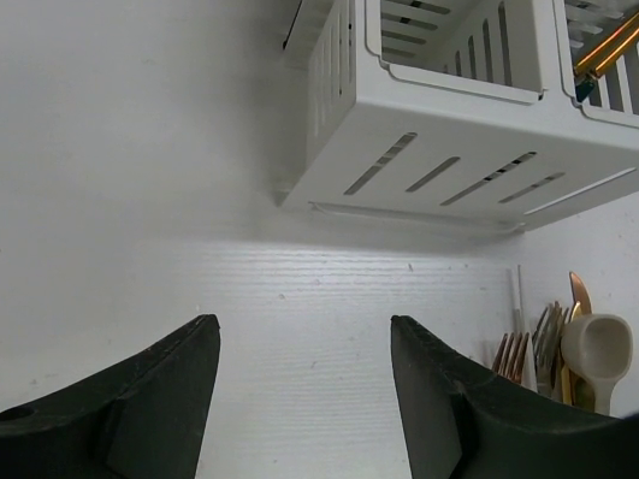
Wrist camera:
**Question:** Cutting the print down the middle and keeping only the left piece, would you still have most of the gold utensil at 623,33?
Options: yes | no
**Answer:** no

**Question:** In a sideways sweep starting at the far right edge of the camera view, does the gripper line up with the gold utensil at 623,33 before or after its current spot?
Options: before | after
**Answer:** before

